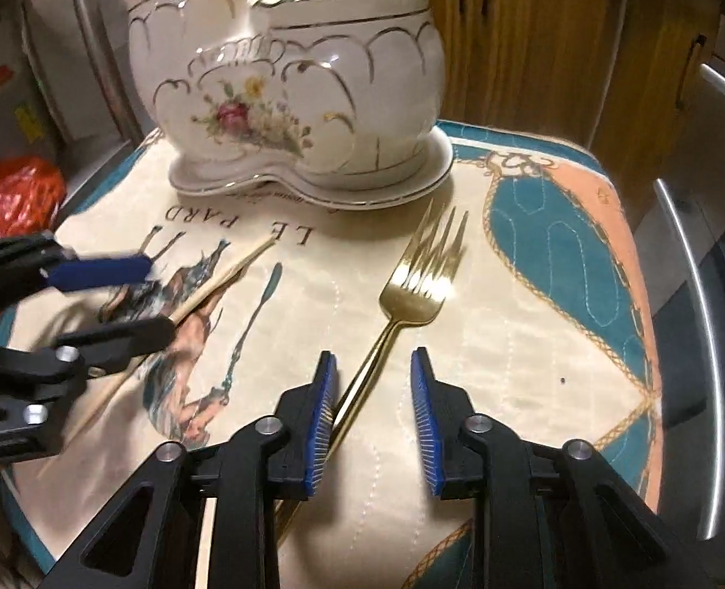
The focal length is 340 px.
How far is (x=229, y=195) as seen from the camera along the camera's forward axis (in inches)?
7.89

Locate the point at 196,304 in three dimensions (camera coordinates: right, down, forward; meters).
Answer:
(-0.082, 0.006, 0.153)

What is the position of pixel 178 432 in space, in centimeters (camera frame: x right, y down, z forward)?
(-7.7, 5.8, 11.8)

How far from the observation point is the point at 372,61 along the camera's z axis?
0.10 metres

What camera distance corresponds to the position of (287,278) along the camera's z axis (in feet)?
0.53

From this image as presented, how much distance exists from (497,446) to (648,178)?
2.228ft

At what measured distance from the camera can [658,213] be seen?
0.41 meters

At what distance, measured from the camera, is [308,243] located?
6.83 inches

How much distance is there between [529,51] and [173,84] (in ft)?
3.12

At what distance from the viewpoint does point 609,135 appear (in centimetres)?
64.3

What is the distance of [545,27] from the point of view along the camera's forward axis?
58.4 cm

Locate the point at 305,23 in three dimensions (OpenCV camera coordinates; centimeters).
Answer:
(-2.2, -9.8, 9.3)

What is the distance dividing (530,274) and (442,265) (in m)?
0.04

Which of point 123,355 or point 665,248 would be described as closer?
point 123,355

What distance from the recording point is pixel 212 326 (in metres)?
0.15

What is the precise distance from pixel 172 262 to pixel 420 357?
0.482 ft

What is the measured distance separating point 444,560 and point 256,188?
0.22 metres

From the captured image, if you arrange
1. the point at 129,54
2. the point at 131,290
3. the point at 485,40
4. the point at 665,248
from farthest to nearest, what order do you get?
the point at 485,40 > the point at 665,248 > the point at 131,290 > the point at 129,54

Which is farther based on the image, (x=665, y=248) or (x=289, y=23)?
(x=665, y=248)

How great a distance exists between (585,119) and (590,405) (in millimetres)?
1030

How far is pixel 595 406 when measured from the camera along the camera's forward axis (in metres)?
0.11

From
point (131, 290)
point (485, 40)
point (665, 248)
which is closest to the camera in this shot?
point (131, 290)

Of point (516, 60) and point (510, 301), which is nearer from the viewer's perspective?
point (510, 301)
